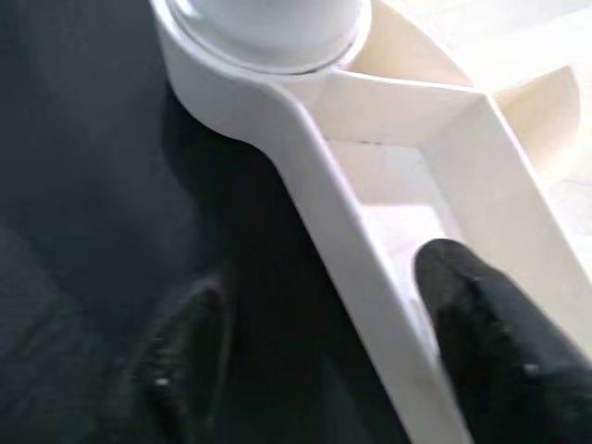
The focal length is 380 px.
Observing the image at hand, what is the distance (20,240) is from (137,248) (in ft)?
0.089

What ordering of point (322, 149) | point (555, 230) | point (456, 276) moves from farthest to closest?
1. point (555, 230)
2. point (322, 149)
3. point (456, 276)

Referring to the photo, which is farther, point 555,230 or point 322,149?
point 555,230

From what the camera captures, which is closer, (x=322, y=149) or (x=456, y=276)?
(x=456, y=276)

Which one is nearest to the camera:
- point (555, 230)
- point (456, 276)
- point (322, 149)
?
point (456, 276)

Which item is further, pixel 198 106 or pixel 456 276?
pixel 198 106

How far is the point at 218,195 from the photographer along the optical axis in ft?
0.401

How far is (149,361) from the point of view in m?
0.063

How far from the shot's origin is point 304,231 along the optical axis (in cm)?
13.0

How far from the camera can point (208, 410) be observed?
0.078 m

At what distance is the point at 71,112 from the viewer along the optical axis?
0.375 feet

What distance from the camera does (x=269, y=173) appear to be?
0.132m

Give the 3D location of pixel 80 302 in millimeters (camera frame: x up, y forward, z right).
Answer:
(-21, 92, -53)

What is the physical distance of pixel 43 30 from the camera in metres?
0.121

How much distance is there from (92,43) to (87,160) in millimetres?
44

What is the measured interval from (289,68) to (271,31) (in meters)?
0.012

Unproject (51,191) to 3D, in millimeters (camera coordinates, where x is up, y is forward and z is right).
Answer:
(7, 102, -67)

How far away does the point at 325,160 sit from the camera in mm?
103

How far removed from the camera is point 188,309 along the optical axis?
0.075 meters

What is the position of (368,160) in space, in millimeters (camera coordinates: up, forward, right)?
(25, 162, 31)

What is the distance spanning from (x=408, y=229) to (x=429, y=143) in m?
0.046

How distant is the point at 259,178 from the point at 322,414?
0.077m

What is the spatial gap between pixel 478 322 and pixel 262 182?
0.083 meters
